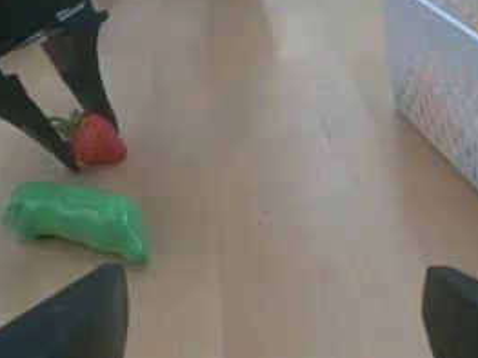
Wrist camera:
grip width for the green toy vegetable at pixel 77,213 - 1.1 inches.
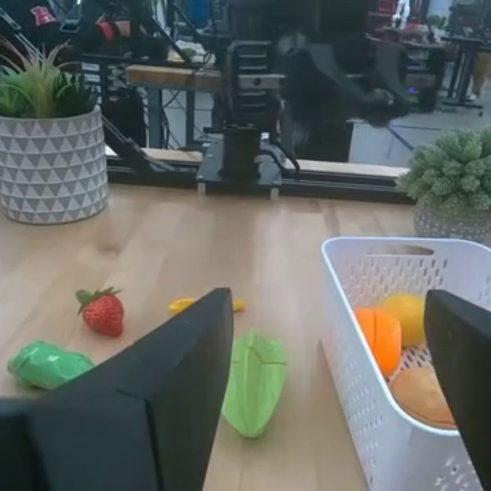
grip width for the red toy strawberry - 1.2 inches.
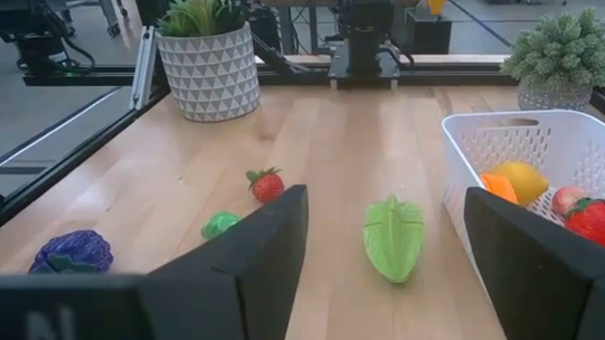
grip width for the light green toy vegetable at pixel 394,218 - 1.8 inches.
